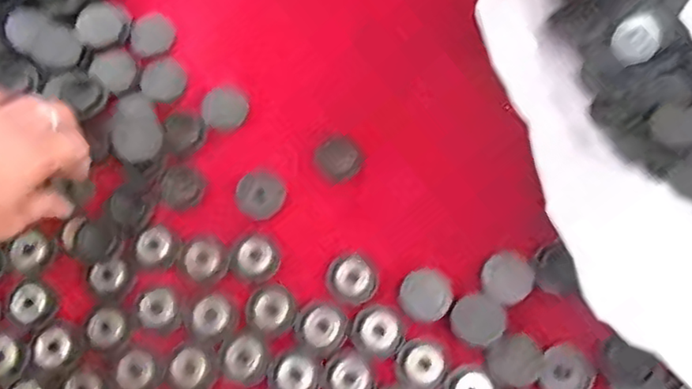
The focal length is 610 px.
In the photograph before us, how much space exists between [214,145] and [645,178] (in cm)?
30.3

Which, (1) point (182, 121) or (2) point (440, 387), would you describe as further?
(1) point (182, 121)

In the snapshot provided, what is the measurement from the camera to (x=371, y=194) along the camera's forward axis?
41.2cm

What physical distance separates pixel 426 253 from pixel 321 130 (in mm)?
113

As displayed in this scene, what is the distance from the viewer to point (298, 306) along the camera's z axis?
39.2cm

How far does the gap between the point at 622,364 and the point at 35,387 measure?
366 millimetres

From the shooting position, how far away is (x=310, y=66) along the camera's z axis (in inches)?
17.72

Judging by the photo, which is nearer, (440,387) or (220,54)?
(440,387)

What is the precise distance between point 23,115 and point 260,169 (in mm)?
150

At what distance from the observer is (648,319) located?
368 millimetres

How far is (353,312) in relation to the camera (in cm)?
39.1

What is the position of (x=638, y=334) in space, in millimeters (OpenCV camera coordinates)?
(174, 83, 365)

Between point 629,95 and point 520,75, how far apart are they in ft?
0.280

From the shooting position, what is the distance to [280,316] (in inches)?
15.39

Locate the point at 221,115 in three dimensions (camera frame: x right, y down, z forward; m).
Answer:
(-0.089, -0.057, 0.441)

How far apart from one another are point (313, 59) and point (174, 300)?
197mm

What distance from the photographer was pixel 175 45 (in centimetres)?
46.0

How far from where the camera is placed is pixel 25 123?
1.225 feet

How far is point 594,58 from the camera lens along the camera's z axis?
0.441 meters

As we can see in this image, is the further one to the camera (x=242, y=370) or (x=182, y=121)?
(x=182, y=121)

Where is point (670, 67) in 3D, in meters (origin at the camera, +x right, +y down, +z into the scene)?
(0.222, -0.087, 0.420)
